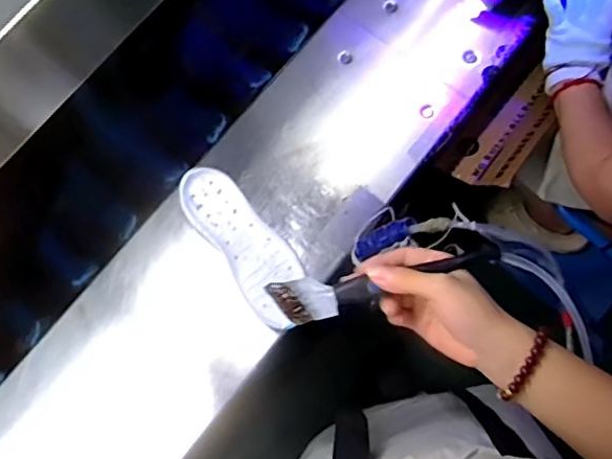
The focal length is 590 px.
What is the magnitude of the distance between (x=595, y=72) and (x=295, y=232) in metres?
0.475

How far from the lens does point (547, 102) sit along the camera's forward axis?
89.1 cm

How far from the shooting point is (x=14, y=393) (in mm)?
710

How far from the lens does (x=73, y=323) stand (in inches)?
29.36

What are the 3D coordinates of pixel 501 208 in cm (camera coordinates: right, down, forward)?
(40.1, -4.3, 122.0)

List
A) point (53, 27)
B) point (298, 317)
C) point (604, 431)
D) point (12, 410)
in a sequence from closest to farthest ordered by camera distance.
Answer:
point (604, 431) → point (298, 317) → point (12, 410) → point (53, 27)

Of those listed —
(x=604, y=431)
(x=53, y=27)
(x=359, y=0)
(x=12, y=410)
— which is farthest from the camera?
(x=359, y=0)

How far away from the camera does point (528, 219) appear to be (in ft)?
3.936

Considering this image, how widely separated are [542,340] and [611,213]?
0.361m

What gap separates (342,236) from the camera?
2.524ft

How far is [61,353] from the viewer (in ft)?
2.419

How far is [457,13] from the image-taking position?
90.1 cm

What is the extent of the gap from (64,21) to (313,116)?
1.197ft

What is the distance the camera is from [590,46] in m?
0.805

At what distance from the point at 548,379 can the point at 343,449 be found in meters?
0.186

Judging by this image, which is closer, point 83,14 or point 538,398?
point 538,398

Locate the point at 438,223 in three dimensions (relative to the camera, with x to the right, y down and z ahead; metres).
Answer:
(0.137, -0.006, 0.612)

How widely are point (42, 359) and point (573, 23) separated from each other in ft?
2.703

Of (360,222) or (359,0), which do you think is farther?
(359,0)

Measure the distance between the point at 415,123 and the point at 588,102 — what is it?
0.748 ft

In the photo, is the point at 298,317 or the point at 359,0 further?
the point at 359,0

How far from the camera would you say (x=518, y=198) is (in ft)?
3.930

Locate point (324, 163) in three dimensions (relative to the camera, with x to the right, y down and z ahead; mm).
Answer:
(25, -90, 804)
